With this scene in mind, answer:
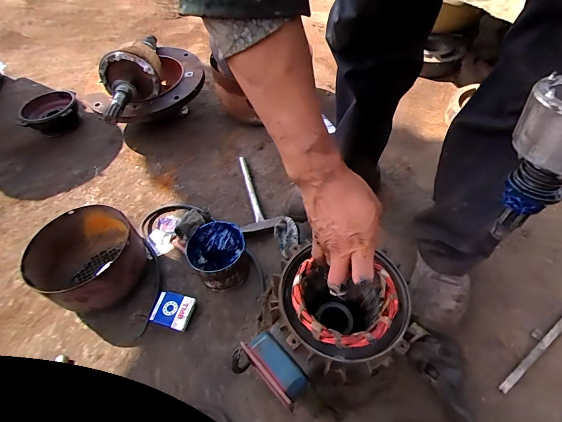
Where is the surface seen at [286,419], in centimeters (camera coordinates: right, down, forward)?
(1.0, 36.1, 54.7)

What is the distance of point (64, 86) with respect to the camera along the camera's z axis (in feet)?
4.185

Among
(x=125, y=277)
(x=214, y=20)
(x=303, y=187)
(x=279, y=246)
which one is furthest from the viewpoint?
(x=279, y=246)

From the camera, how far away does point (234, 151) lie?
958 mm

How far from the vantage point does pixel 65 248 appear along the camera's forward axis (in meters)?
0.697

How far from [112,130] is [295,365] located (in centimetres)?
104.5

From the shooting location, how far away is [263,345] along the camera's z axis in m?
0.411

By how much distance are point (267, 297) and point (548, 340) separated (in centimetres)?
52.8

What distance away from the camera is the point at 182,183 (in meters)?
0.903

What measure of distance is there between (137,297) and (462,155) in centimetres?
68.1

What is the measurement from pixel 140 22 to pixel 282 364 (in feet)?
5.378

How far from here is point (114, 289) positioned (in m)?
0.644

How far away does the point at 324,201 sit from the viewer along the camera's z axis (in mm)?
360

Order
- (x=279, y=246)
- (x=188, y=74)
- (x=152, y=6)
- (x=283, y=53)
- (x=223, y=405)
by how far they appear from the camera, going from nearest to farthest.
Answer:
(x=283, y=53)
(x=223, y=405)
(x=279, y=246)
(x=188, y=74)
(x=152, y=6)

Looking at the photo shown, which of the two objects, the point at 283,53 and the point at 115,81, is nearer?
the point at 283,53

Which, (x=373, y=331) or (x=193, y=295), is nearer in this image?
(x=373, y=331)

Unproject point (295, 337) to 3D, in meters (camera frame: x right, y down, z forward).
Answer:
(0.019, 0.160, 0.399)

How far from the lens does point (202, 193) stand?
87.7 centimetres

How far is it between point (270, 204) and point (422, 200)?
0.406m

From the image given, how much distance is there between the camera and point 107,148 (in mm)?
1071

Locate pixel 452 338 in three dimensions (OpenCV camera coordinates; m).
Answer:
(0.324, 0.240, 0.596)

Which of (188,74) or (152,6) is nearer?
(188,74)

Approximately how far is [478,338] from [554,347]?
0.413 ft
